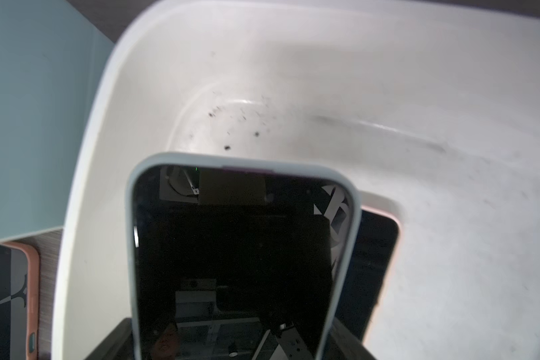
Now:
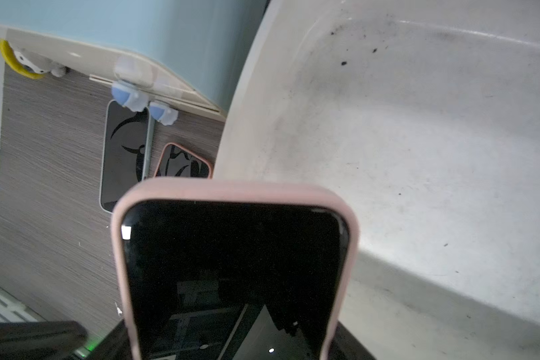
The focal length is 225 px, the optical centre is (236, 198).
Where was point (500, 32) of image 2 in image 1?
[373, 118]
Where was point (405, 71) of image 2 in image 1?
[291, 156]
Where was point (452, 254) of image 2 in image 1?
hidden
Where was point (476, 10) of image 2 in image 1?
[347, 97]
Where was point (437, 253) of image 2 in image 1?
hidden
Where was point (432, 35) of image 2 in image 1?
[312, 118]
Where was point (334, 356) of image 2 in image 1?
on the gripper
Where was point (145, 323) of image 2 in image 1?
on the gripper
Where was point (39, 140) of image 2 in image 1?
out of view
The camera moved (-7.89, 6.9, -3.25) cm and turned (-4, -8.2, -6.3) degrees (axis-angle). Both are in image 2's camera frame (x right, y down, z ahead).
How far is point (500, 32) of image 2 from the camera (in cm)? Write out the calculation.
In image 1: (373, 118)
Lens distortion: small, but non-square pixels can throw off triangulation
Estimated depth ~ 17.7 cm
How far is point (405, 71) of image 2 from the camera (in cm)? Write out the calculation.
In image 1: (291, 156)
Lens distortion: small, but non-square pixels can throw off triangulation
Estimated depth ~ 20.0 cm
